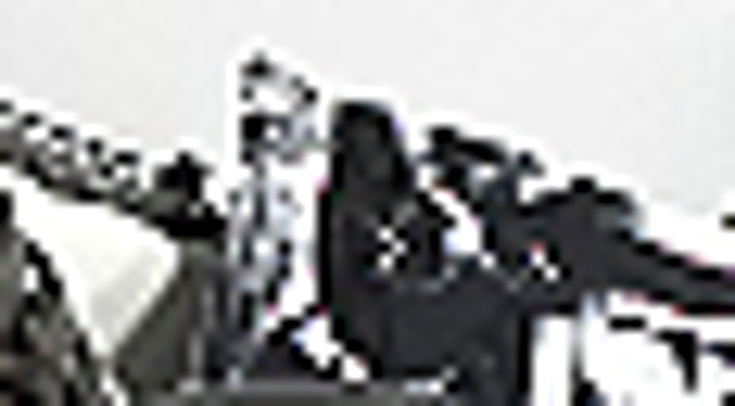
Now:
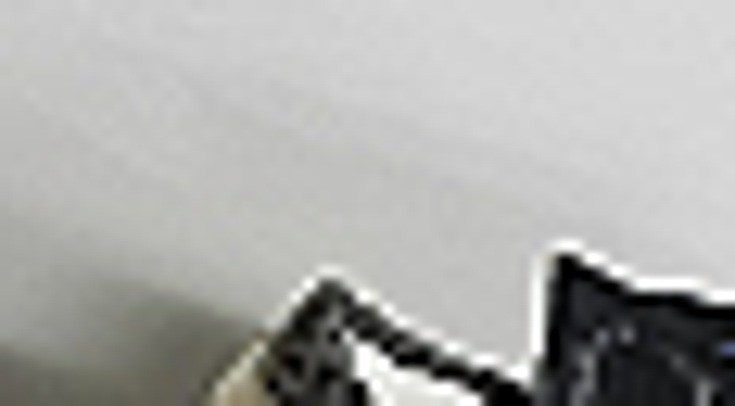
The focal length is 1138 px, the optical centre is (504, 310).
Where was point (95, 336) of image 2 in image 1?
out of view
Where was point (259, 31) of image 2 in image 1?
out of view
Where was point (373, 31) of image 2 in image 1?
out of view
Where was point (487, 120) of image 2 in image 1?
out of view
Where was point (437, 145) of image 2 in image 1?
out of view
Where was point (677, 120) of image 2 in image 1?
out of view
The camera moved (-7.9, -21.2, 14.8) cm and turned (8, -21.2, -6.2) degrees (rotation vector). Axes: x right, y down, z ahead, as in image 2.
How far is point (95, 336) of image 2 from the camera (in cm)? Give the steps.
Match in image 1: out of view, so can't triangulate
Depth by eye ≈ 38.8 cm
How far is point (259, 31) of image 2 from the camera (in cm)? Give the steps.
Match in image 1: out of view, so can't triangulate
Depth by eye ≈ 35.3 cm
